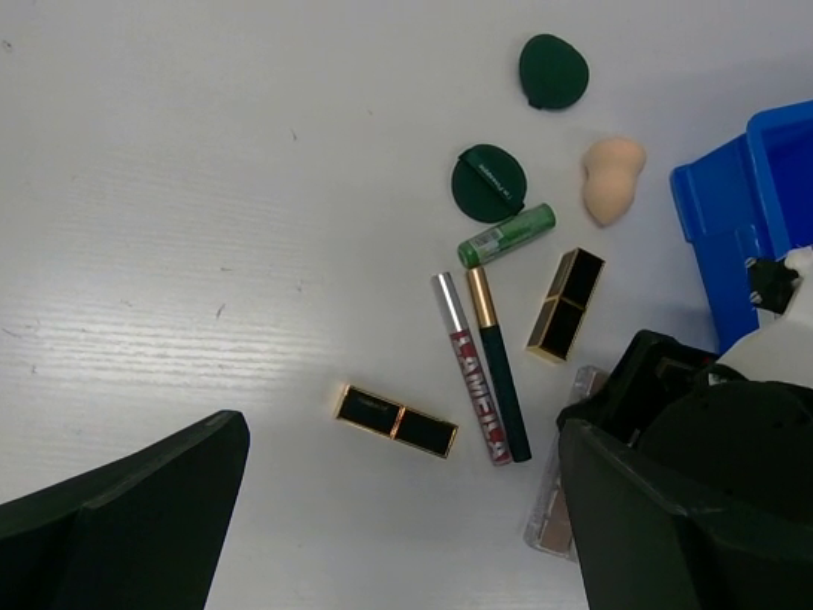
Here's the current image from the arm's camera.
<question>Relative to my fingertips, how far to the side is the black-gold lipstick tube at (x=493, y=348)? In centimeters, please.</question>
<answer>Roughly 5.1 cm to the right.</answer>
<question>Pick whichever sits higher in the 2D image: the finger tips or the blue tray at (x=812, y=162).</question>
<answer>The blue tray at (x=812, y=162) is higher in the 2D image.</answer>
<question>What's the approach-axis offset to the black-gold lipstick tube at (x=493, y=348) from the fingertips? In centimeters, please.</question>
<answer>17.0 cm in the pointing direction.</answer>
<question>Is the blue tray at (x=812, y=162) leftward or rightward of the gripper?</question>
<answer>I'd say right.</answer>
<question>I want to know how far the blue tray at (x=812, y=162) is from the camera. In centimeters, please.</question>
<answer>About 40.1 cm from the camera.</answer>
